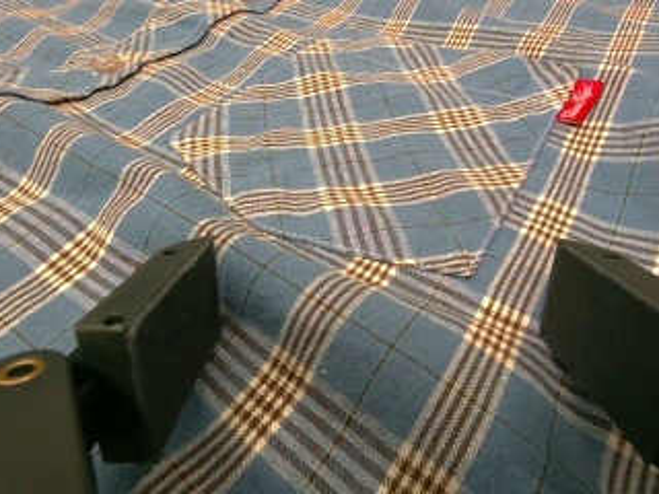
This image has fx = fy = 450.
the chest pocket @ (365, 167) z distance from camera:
165 mm
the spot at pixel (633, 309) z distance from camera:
72 mm
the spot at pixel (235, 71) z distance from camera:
208 mm
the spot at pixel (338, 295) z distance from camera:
111 mm
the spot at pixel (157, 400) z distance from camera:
70 mm
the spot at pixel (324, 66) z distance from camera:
207 mm
